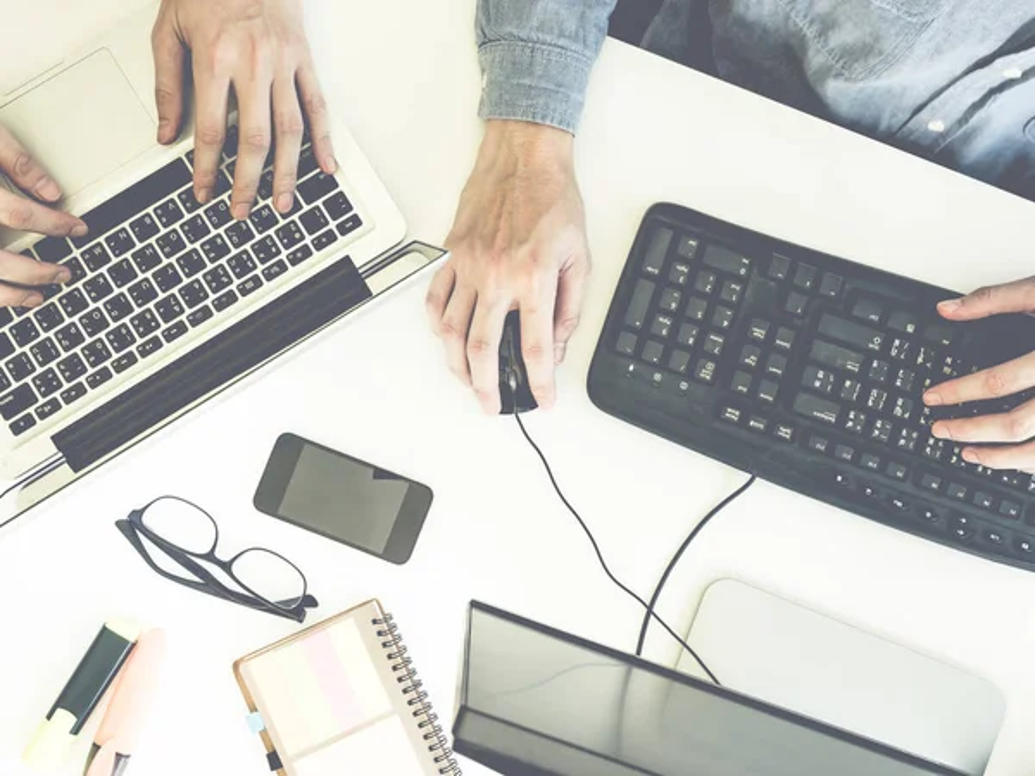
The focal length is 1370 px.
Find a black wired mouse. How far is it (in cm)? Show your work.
Pixel: (514, 369)
Endpoints: (511, 311), (516, 413)
Size in pixels = sqrt((516 - 511)^2 + (413 - 311)^2) = 102 px
True size: about 6.8 cm
Depth = focal length * true size / size in pixels = 1370 * 6.8 / 102 = 91.3 cm
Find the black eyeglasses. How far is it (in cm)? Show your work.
Pixel: (195, 547)
Endpoints: (116, 521), (314, 607)
Size in pixels = sqrt((314 - 116)^2 + (607 - 521)^2) = 216 px
True size: about 14.9 cm
Depth = focal length * true size / size in pixels = 1370 * 14.9 / 216 = 94.5 cm
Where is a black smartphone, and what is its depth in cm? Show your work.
Pixel: (344, 499)
Endpoints: (266, 468), (420, 528)
Size in pixels = sqrt((420 - 266)^2 + (528 - 468)^2) = 165 px
True size: about 11.3 cm
Depth = focal length * true size / size in pixels = 1370 * 11.3 / 165 = 93.8 cm
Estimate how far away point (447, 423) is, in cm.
94.1
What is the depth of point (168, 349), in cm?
87.9
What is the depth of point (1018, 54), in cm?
92.5
